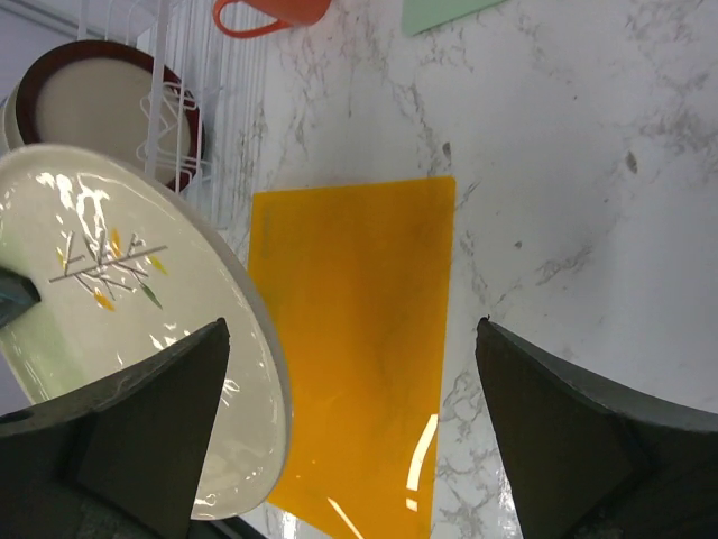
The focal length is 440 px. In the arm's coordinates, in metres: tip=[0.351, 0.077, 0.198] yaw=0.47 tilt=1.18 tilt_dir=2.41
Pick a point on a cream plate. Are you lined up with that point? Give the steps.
Cream plate: at (75, 210)
Spot straight below the gripper: (537, 336)
Offset right in the image: about -0.130 m
Offset up in the image: about 0.060 m
Image right, in the arm's axes = (cos(yaw), sin(yaw)) = (cos(0.47), sin(0.47)) = (0.892, 0.453)
Image up, in the arm's axes = (-sin(yaw), cos(yaw)) = (-0.453, 0.892)
Move = offset right * image right + offset up * image up = -0.130 * (0.892, 0.453) + 0.060 * (-0.453, 0.892) = (-0.143, -0.005) m
New position = tip + move = (0.351, 0.077) + (-0.143, -0.005) = (0.208, 0.072) m
Length of the move = sqrt((-0.143)^2 + (-0.005)^2) = 0.143 m
Lined up (within 0.02 m)? 0.143 >= 0.02, so no
